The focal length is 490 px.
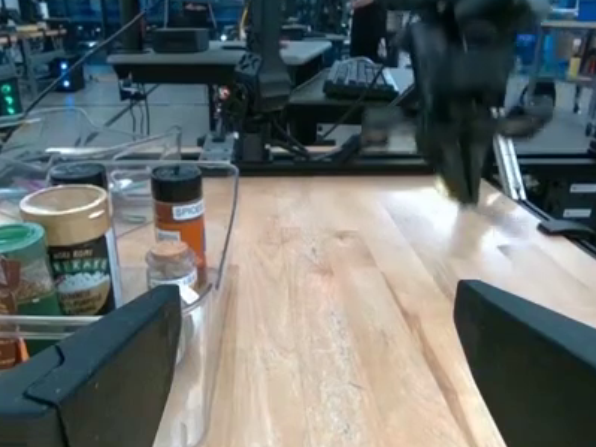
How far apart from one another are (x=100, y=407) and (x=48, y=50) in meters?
5.687

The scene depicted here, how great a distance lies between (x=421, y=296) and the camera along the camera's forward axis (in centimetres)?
44.5

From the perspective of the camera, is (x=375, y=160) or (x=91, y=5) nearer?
(x=375, y=160)

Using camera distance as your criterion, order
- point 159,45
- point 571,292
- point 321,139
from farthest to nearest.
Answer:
point 159,45 → point 321,139 → point 571,292

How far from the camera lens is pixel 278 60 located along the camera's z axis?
2.293ft

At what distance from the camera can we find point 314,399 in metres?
0.324

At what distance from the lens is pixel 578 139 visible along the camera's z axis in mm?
3832

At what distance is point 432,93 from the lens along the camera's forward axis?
0.470 metres

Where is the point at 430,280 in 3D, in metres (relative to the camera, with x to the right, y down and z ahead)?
(0.126, 0.054, 0.471)

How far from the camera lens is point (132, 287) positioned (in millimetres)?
441

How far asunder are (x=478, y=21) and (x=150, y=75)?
0.825 meters

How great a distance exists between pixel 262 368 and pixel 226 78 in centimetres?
84.5

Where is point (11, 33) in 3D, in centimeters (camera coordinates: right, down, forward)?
(-265.9, -175.8, 425.7)

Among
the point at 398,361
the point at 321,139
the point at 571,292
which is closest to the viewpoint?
the point at 398,361

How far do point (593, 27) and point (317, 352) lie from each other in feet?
15.173

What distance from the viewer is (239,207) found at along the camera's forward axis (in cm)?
63.0

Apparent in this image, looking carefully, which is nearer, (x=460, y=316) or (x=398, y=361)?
(x=460, y=316)

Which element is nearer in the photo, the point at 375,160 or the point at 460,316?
the point at 460,316

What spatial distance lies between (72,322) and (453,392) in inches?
9.79

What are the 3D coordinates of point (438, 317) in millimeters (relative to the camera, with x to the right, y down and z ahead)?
(117, 79, 416)

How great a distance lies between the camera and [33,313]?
0.930 feet

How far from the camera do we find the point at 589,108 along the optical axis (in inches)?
178.28

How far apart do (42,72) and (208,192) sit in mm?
5156
